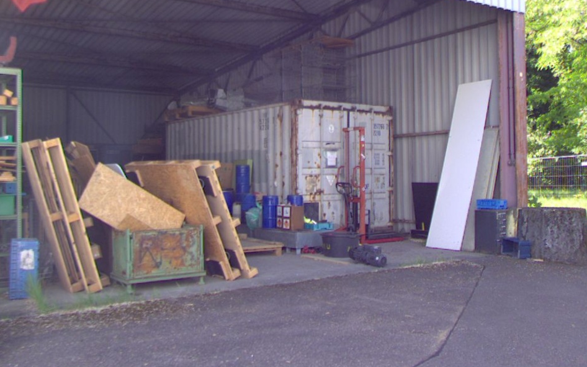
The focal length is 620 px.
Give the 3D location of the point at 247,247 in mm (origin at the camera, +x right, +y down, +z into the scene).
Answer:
(-710, 936, 9453)

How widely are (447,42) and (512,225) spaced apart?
371 cm

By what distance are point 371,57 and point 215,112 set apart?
3.67m

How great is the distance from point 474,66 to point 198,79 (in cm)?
1126

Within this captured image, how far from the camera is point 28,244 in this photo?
8.17 m

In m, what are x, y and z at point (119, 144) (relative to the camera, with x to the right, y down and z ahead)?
(-5.57, -1.21, 19.74)

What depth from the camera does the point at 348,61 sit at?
539 inches

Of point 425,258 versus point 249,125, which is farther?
point 249,125

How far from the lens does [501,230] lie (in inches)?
386

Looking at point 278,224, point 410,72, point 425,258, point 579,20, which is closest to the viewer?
point 425,258

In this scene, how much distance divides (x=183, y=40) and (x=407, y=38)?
20.7ft

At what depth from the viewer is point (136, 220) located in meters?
7.15

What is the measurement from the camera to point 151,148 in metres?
18.0

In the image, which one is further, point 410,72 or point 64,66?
point 64,66

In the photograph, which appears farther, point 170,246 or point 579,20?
point 579,20

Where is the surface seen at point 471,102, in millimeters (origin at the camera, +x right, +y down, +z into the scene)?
(3212, -1405, 11087)

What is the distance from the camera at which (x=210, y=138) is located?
46.0 feet

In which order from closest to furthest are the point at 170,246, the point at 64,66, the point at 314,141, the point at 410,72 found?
the point at 170,246
the point at 314,141
the point at 410,72
the point at 64,66

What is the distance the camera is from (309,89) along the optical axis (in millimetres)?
13292

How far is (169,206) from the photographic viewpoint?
783cm

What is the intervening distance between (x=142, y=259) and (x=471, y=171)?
612 cm

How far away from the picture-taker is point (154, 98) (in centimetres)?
2159

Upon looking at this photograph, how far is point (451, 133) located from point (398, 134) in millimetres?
1671
